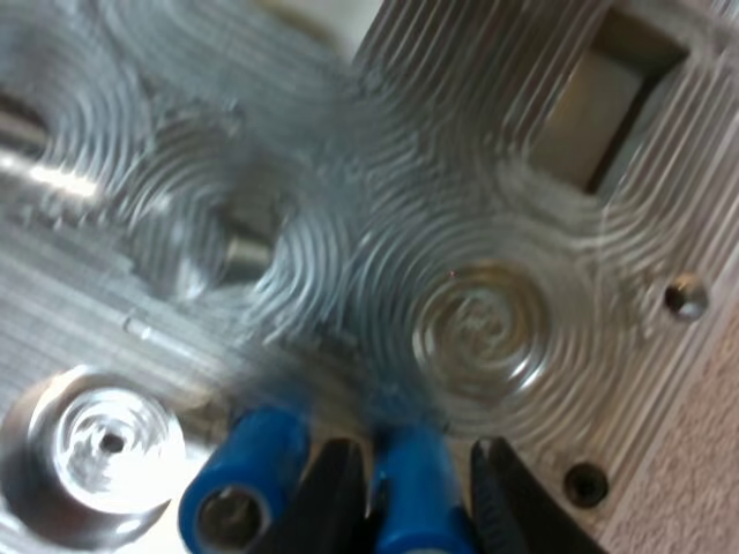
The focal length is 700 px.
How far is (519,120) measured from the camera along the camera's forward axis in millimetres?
157

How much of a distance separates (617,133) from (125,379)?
12.3cm

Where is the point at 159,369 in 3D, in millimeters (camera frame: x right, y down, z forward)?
(-49, 18, 157)

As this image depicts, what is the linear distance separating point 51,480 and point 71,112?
8.2 cm

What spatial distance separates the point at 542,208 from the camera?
15.8 cm

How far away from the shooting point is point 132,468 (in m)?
0.161

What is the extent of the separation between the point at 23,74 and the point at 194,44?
0.119 feet

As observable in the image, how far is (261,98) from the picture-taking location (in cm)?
15.5

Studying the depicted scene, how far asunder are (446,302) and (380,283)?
0.016 metres

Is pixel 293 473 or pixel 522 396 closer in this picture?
pixel 293 473

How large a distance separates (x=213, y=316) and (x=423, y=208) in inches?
2.09

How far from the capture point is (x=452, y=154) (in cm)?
15.8

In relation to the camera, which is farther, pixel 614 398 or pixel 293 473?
pixel 614 398

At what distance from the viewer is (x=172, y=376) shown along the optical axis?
0.516 feet

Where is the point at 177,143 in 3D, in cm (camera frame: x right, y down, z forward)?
(-4.4, -3.2, 15.5)

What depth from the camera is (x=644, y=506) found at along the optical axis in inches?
8.53

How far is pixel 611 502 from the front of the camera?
0.162 metres

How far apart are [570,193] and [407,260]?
0.040 metres

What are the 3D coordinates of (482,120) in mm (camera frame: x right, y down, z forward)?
(23, -38, 157)

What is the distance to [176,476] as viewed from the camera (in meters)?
0.158
